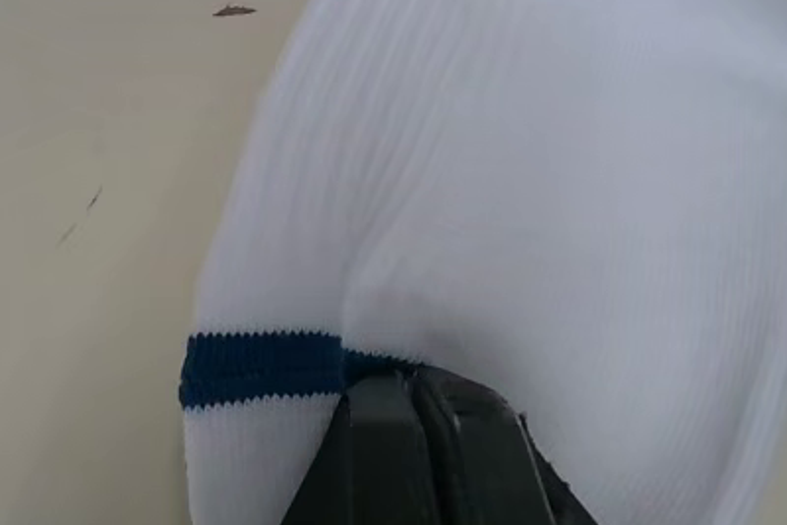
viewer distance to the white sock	10 centimetres.
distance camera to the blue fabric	8 centimetres.
